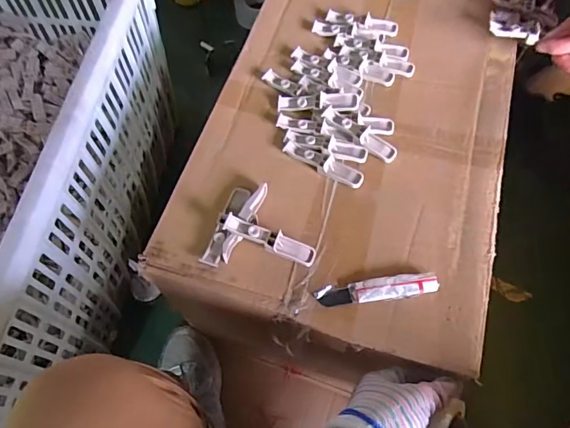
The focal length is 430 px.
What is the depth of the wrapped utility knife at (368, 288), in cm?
43.0
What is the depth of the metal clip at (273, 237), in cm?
44.7
